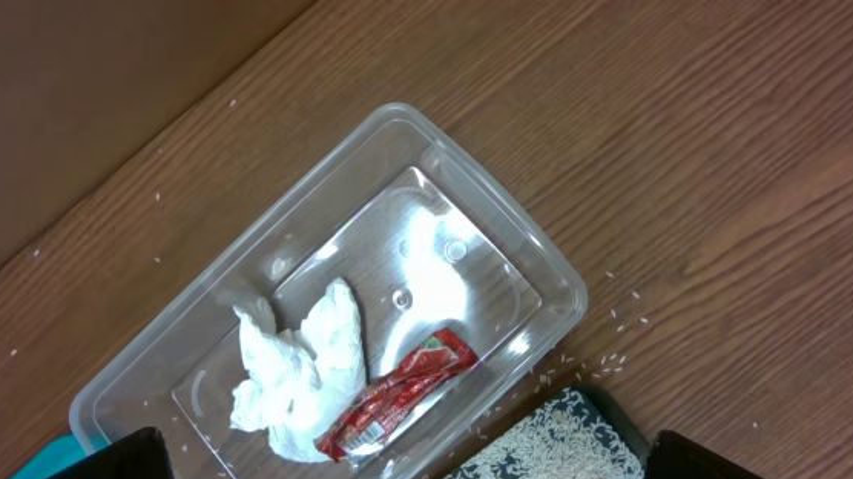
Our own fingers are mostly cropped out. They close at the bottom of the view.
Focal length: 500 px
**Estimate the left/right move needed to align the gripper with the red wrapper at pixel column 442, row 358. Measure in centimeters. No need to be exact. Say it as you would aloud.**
right: three centimetres

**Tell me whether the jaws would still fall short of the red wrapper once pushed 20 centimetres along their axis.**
yes

